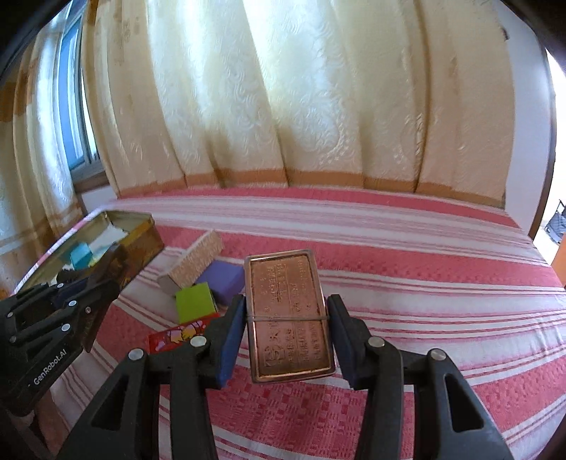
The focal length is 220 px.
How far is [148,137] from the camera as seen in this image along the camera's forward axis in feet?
1.321

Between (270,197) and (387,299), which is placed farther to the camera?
(270,197)

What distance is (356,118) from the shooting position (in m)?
0.315

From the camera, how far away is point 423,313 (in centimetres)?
16.3

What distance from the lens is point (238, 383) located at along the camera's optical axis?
5.21 inches

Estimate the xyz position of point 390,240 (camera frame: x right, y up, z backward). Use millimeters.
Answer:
(135, 5, -257)

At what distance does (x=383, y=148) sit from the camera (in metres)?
0.340

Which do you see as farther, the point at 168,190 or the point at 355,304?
the point at 168,190

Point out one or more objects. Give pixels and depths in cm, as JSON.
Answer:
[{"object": "copper tin", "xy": [288, 318], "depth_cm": 10.6}]

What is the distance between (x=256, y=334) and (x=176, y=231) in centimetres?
28.5

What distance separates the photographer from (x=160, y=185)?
49.0 cm

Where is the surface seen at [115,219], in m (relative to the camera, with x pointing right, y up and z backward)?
(-0.330, 0.048, -0.324)

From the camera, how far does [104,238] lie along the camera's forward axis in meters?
0.313

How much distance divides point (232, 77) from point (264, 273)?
1.190ft

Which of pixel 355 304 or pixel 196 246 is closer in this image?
pixel 355 304

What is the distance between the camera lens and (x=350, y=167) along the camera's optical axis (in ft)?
1.231

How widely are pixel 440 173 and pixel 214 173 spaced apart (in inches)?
18.70

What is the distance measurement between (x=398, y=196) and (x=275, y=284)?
34.4 cm
